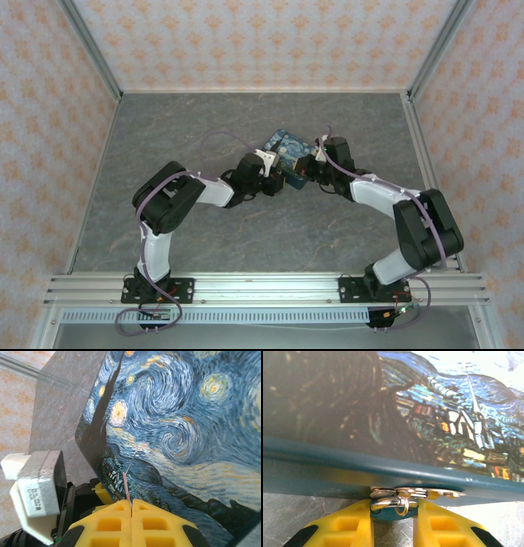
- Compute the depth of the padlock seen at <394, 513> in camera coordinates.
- 82 millimeters, roughly.
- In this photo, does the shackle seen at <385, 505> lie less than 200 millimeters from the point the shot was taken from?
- Yep.
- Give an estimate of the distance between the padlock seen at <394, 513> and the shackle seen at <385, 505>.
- Just about 11 millimeters.
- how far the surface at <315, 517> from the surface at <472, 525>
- approx 77 millimeters
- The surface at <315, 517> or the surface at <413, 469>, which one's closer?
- The surface at <413, 469> is closer.
